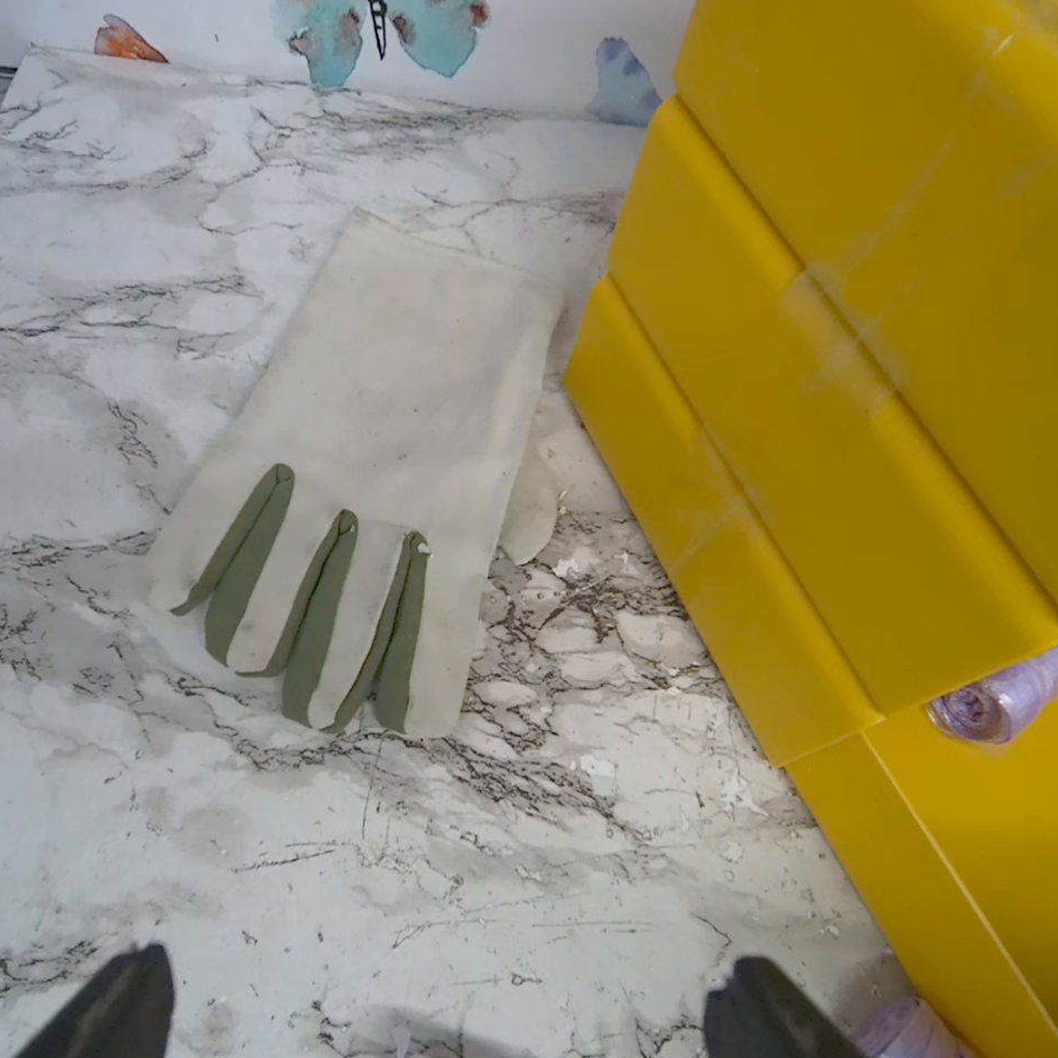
Question: Planning a pinch grasp on the glove seen at x=329, y=531: how wide is it? Write numbers in words.
Answer: fourteen centimetres

Question: Estimate the distance that separates the glove seen at x=329, y=531 and the yellow drawer seen at x=929, y=600. Write numbers in words.
Answer: twenty-two centimetres

Question: Figure out whether the glove seen at x=329, y=531 or the yellow drawer seen at x=929, y=600 is nearer the camera.
Answer: the yellow drawer

Question: Measure the yellow drawer seen at x=929, y=600 for me, longest side. Write numbers in words.
Answer: twenty centimetres

